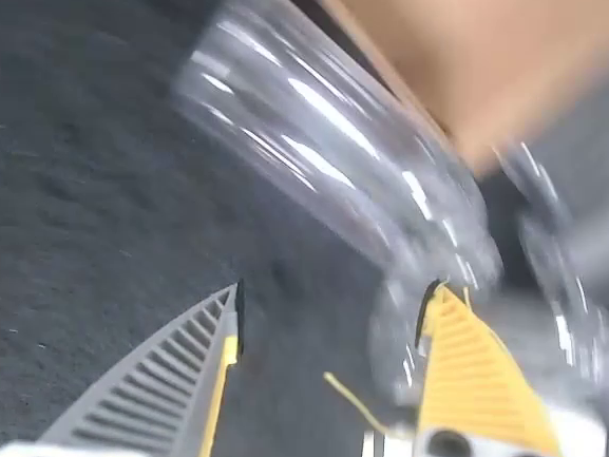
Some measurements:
(1) What's the distance from my viewpoint to pixel (286, 163)? I need it in millimeters. Format: JSON
Solution: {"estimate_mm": 171}
(2) Now find how far pixel (20, 411) is from pixel (327, 403). I need it in millimeters. Format: JSON
Solution: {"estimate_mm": 137}
(3) What depth does the camera see pixel (412, 43) at? I need it in millimeters. Format: JSON
Solution: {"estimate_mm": 154}
(4) For this image, determine the depth of pixel (419, 236). I need it in millimeters. Format: JSON
Solution: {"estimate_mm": 185}
(5) Tell me the distance from the viewpoint to pixel (250, 33). I need it in millimeters. Format: JSON
Solution: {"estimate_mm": 151}
(6) distance camera pixel (327, 403)
I need it in millimeters. Format: JSON
Solution: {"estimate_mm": 221}
(7) From the camera, how far is pixel (287, 73)? I need it in millimeters. Format: JSON
Solution: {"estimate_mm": 157}
(8) At what distance from the camera does pixel (20, 411) appear? I need it in millimeters. Format: JSON
Solution: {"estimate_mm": 211}
